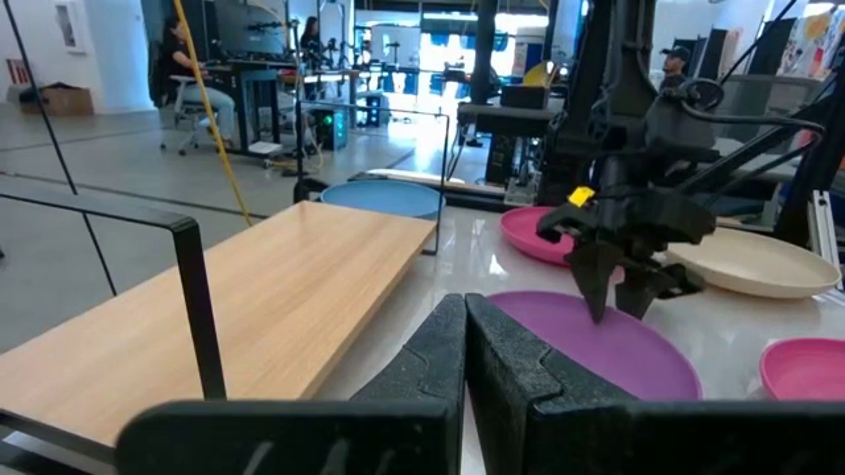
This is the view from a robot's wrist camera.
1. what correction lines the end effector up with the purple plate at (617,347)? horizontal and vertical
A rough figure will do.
Right: 164 mm / down: 170 mm
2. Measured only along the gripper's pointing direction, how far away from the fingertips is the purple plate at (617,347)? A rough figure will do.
238 mm
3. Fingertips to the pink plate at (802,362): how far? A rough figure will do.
434 mm
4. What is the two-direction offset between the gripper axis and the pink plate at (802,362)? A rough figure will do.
Right: 327 mm / down: 176 mm
